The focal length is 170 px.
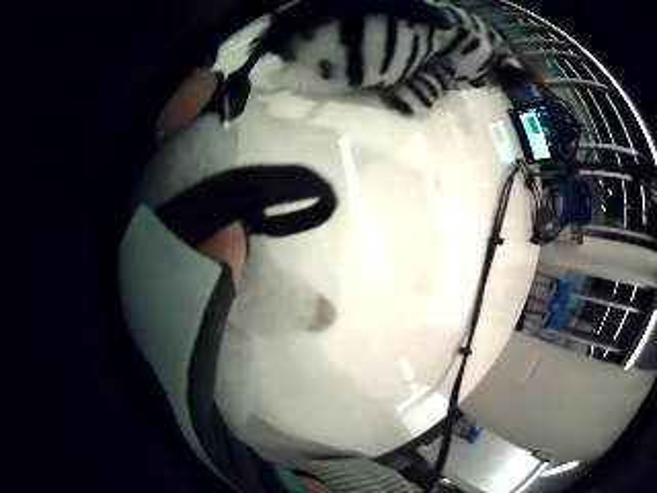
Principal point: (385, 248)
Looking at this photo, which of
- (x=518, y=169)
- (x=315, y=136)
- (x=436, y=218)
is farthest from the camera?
(x=518, y=169)

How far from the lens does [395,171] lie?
3.37 inches

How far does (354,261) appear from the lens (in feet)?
0.26

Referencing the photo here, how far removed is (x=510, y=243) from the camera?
0.18 meters

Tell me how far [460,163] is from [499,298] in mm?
172

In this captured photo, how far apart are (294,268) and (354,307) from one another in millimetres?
35

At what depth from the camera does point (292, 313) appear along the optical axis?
0.06m

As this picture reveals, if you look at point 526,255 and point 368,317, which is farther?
point 526,255

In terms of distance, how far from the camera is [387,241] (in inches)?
3.41

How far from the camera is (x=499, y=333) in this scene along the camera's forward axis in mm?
207

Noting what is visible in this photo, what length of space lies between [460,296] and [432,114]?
0.485 feet

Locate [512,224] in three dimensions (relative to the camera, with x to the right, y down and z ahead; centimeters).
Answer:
(16.9, -3.1, 18.1)

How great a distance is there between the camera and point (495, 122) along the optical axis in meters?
0.16

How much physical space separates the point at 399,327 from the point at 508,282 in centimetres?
18.6

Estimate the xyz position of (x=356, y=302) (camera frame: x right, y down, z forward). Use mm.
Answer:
(-14, 27, 80)

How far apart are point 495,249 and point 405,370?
0.15 m

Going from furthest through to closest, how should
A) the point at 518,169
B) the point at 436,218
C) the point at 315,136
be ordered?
the point at 518,169 > the point at 436,218 > the point at 315,136

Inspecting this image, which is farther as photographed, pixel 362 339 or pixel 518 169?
pixel 518 169

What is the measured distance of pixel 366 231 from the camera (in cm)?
8.0

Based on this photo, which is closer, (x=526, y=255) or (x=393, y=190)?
(x=393, y=190)

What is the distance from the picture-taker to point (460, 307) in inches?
5.05

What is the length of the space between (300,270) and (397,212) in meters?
0.06

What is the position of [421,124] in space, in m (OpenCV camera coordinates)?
(0.025, -0.086, 0.094)
